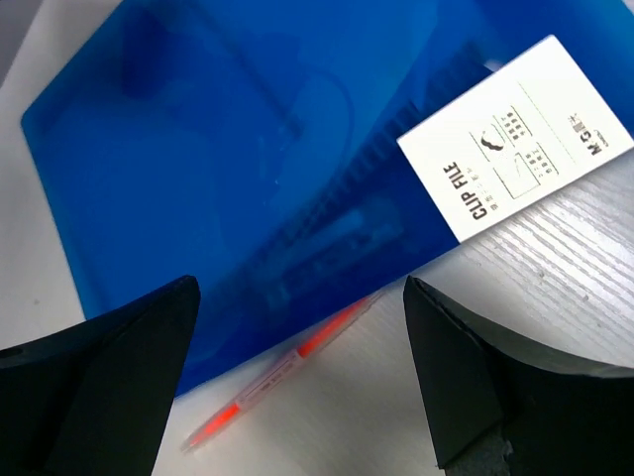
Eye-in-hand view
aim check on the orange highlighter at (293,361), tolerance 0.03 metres no
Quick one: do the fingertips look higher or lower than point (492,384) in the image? higher
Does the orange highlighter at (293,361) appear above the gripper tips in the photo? no
